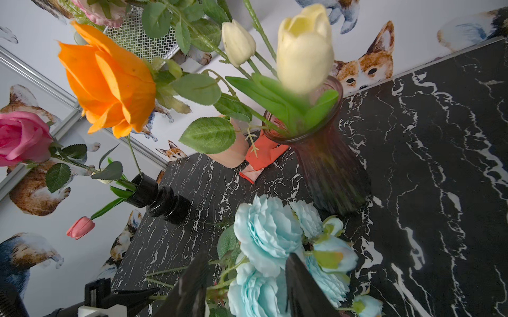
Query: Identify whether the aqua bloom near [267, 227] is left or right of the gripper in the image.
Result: right
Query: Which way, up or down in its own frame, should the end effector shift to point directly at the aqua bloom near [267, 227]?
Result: Down
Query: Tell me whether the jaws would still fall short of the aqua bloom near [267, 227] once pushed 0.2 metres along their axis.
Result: No
